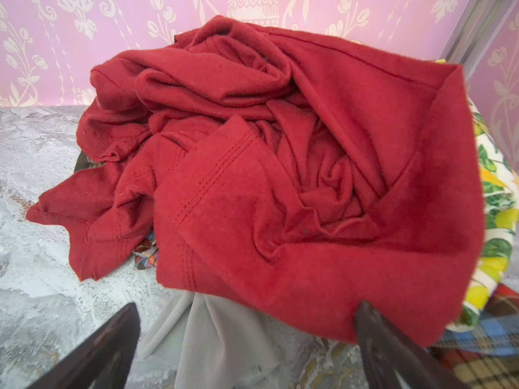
Input: Starting from the middle of the photo, should the arm slide right or left to avoid the plaid cloth located at (503,327)?
(a) right (b) left
Output: (b) left
Input: When the plaid cloth located at (503,327) is dragged toward the photo's centre, which side of it trails, left or right?
(a) right (b) left
Output: (a) right
